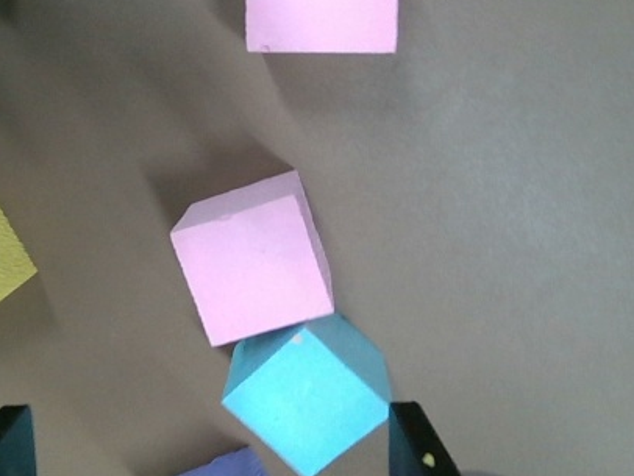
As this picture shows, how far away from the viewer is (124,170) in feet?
1.058

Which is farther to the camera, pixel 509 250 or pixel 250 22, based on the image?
pixel 509 250

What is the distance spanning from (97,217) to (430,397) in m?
0.216

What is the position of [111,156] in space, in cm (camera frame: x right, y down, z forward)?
(-11.3, -4.4, 32.0)

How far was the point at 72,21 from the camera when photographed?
0.978 feet

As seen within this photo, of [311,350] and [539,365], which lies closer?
[311,350]

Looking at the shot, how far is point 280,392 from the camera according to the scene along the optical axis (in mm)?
296

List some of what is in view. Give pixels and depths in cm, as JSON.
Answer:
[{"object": "blue block", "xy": [303, 395], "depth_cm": 29.6}, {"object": "pink block", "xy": [253, 258], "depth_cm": 27.4}]

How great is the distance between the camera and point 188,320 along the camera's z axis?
0.348m

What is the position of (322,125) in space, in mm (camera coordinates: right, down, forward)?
(2, -59, 316)

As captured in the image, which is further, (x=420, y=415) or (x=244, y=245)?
(x=244, y=245)

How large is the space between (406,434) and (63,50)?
267mm

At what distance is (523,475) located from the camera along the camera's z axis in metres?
0.378

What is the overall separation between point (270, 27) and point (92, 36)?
0.371 ft

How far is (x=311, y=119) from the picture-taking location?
31.6cm

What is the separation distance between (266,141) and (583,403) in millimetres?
231

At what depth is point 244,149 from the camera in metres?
0.320

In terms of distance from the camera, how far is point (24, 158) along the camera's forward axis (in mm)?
320
